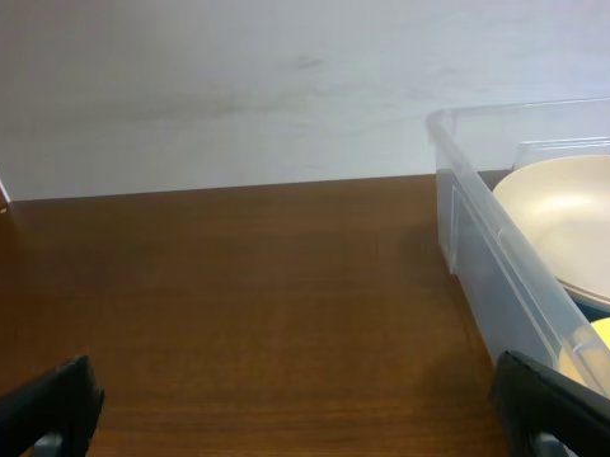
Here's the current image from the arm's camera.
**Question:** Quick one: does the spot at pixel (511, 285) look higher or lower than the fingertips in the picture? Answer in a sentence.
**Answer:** In the picture, the spot at pixel (511, 285) appears higher than the fingertips.

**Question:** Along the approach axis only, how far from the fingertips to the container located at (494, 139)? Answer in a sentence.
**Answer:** The axial distance from the jaws to the container located at (494, 139) is 32.3 centimetres.

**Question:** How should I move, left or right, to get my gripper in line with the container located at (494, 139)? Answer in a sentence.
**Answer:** Relative to the gripper, the container located at (494, 139) is on the right.

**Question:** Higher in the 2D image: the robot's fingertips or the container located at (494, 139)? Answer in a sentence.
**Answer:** The container located at (494, 139) is higher in the 2D image.

